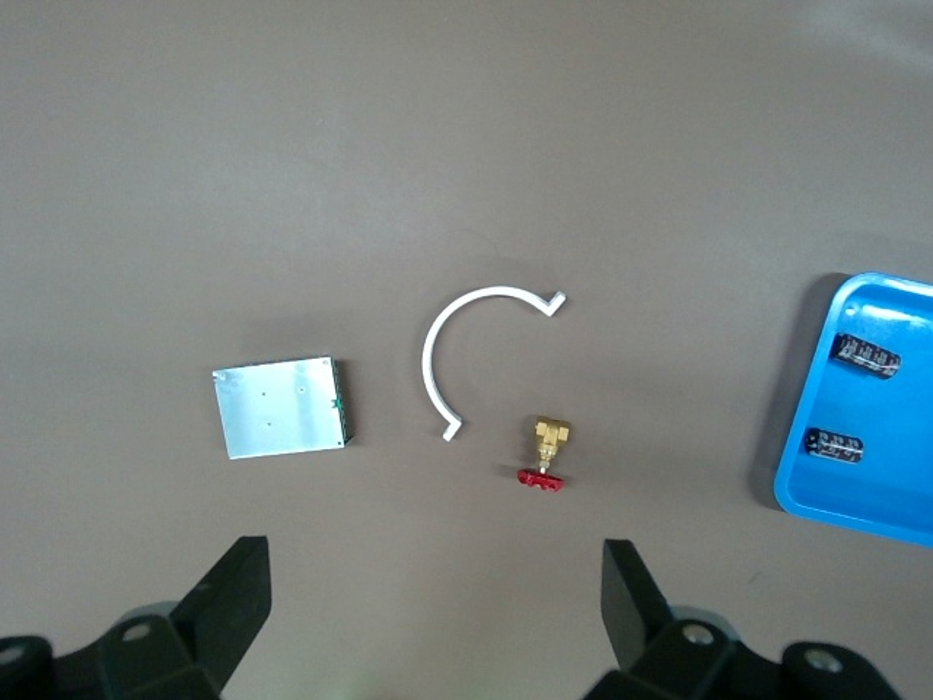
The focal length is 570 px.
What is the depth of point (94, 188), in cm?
61.0
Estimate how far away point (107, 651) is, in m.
0.100
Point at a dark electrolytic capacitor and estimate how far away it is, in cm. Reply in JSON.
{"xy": [853, 350], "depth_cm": 57.2}
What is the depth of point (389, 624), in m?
0.668
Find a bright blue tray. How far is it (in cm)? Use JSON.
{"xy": [879, 495], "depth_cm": 61.8}
